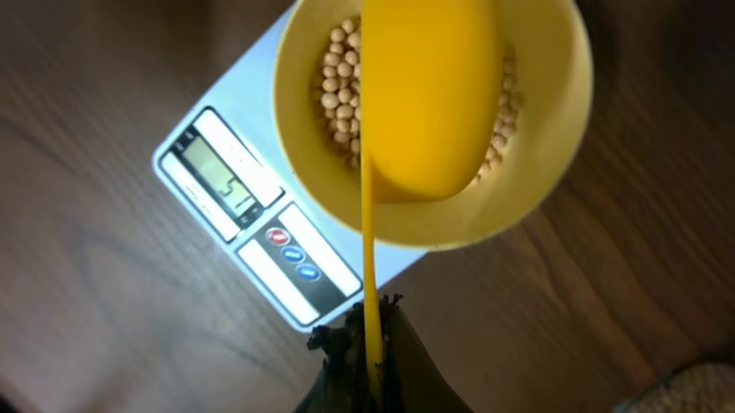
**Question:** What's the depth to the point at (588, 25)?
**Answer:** 7.9 in

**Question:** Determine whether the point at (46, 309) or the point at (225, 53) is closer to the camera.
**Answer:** the point at (225, 53)

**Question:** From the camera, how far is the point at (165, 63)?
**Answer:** 9.1 in

